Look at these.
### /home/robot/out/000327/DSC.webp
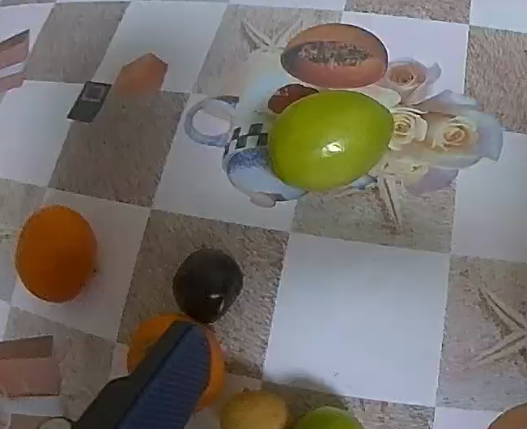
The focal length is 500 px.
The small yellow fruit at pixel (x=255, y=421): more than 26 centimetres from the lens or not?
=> no
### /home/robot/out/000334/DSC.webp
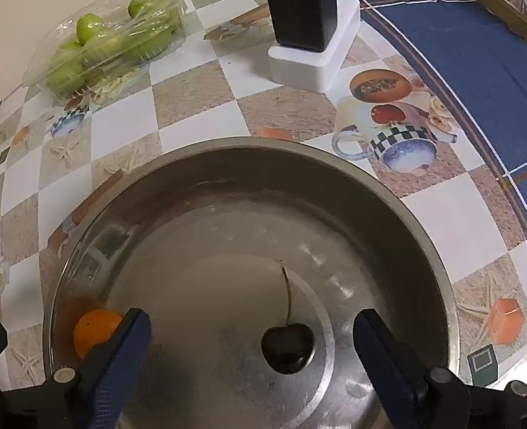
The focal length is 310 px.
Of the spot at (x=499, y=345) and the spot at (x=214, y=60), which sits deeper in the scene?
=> spot at (x=214, y=60)
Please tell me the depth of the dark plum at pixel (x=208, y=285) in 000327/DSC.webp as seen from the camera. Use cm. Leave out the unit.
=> 18.1
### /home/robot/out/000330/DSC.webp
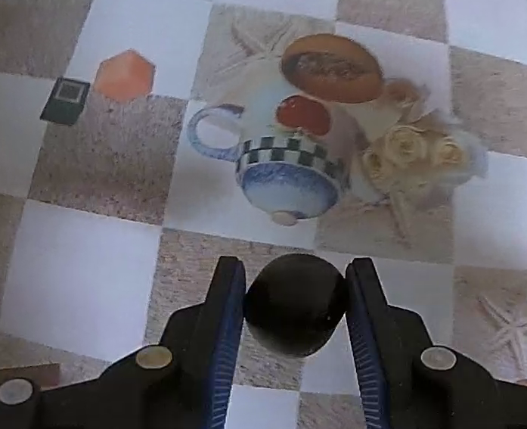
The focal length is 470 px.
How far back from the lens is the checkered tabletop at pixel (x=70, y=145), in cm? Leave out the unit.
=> 20.0
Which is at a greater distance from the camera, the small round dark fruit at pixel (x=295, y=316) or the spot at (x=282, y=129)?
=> spot at (x=282, y=129)
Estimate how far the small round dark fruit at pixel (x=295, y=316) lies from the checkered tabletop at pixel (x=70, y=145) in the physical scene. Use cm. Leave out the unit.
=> 14.2
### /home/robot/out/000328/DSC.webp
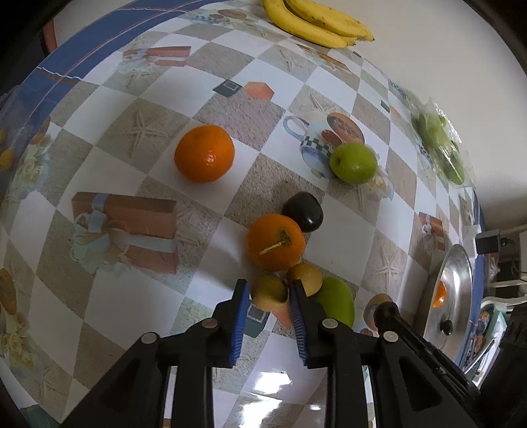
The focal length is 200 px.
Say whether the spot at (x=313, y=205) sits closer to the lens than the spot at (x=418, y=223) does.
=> yes
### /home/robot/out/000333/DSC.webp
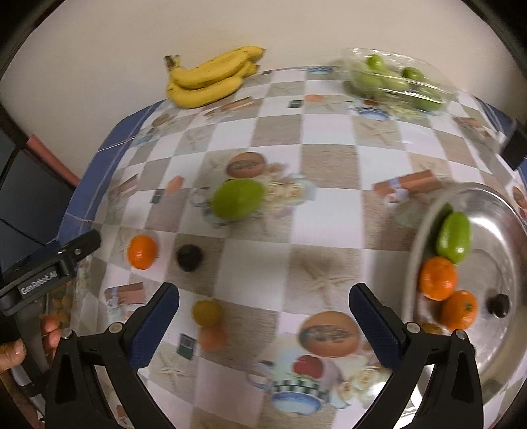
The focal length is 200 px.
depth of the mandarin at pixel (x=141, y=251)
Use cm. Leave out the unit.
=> 18.9
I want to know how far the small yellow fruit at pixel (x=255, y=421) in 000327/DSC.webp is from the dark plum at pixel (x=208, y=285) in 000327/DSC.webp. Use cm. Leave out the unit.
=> 5.1
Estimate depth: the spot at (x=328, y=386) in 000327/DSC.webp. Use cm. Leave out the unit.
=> 17.8
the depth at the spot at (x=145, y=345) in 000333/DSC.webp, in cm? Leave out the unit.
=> 6.3
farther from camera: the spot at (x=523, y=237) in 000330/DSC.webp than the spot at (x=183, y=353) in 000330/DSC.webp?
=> yes
